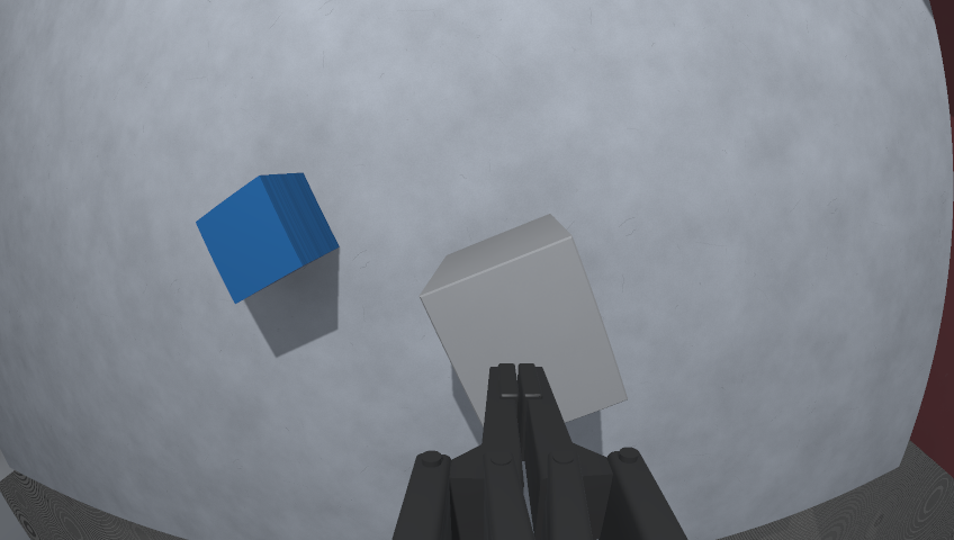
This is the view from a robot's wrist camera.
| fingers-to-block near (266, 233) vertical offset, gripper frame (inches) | up by 2 |
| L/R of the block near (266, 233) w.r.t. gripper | left |
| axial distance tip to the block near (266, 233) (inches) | 3 |
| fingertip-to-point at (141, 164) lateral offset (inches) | left by 11 |
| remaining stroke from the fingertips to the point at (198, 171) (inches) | 5 |
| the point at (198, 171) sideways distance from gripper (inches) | left by 9 |
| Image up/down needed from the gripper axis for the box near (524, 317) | up |
